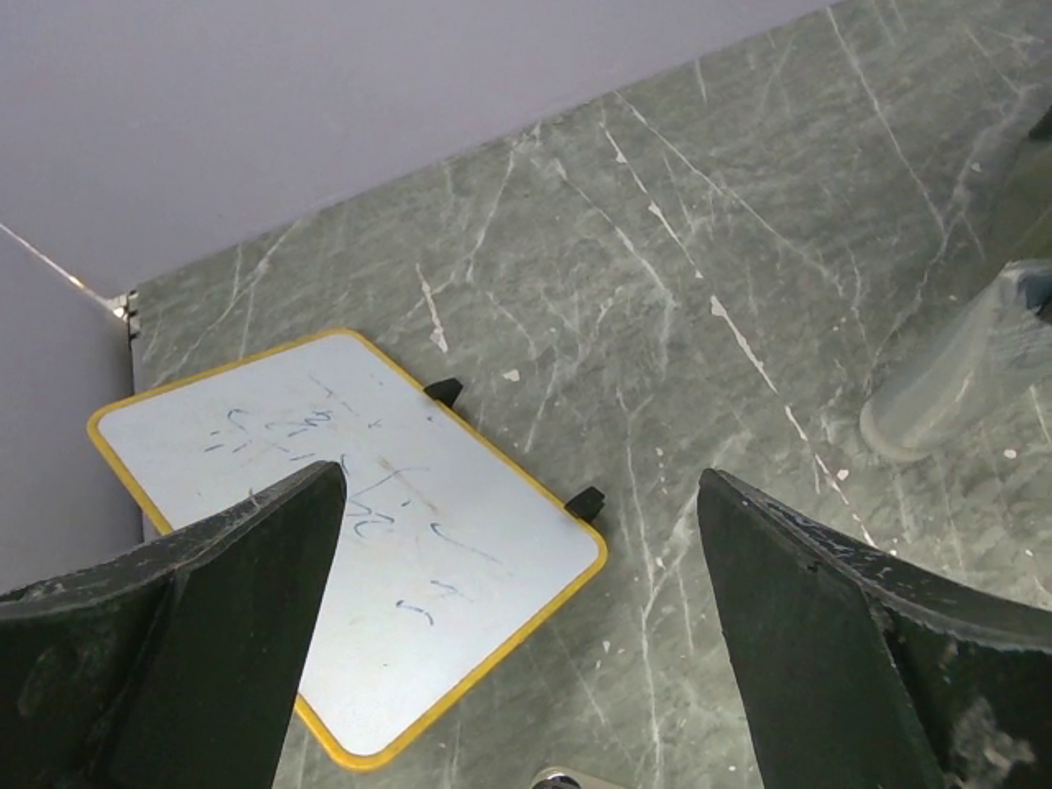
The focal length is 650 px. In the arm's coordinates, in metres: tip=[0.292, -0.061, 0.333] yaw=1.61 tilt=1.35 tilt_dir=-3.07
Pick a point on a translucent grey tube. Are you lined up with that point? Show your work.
Translucent grey tube: at (992, 354)
Where the gripper would land if lowered vertically: (606, 647)
Gap right in the picture ≈ 0.199 m
Gap up in the picture ≈ 0.110 m
Picture right, in the arm's axes = (cos(yaw), sin(yaw)) = (cos(1.61), sin(1.61)) = (-0.039, 0.999)
Picture up, in the arm's axes = (-sin(yaw), cos(yaw)) = (-0.999, -0.039)
Move = gap right × picture right + gap up × picture up = 0.199 × (-0.039, 0.999) + 0.110 × (-0.999, -0.039) = (-0.118, 0.195) m
New position = tip + move = (0.292, -0.061) + (-0.118, 0.195) = (0.174, 0.134) m
Length of the move = √((-0.118)² + 0.195²) = 0.228 m
Lined up (within 0.02 m)? 0.228 ≥ 0.02, so no
